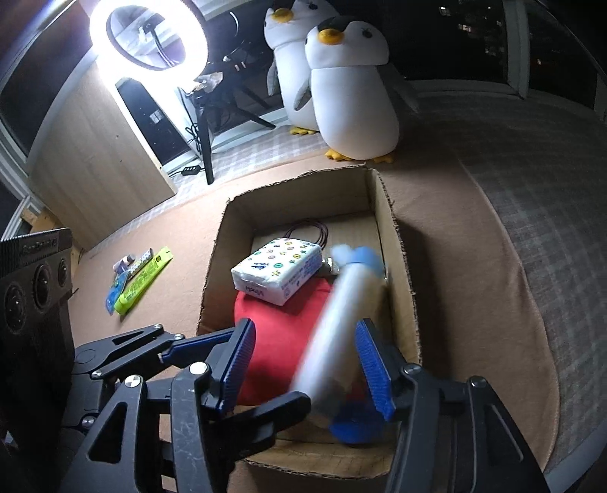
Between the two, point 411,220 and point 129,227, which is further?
point 129,227

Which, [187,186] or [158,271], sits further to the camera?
[187,186]

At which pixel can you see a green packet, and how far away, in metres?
(146, 278), 0.342 metres

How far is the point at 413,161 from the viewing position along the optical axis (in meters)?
0.288

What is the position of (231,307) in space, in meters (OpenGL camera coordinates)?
(-0.078, -0.048, -0.238)

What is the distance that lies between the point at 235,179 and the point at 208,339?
0.343m

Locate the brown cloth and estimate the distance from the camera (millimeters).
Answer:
(474,265), 195 millimeters

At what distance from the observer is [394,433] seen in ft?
0.480

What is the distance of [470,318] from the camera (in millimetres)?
174

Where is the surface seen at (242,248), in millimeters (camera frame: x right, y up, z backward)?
(-74, 18, -275)

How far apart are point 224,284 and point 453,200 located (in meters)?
0.285

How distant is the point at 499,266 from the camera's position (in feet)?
0.599

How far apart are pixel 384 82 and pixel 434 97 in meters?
0.311

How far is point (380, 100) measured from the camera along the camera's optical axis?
0.218m

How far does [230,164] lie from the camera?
450 millimetres

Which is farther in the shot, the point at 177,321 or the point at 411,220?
the point at 177,321

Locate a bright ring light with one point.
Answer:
(148,36)

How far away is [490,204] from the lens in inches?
8.48

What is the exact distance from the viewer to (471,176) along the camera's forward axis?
24.4 centimetres

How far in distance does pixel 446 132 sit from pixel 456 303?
0.303 meters
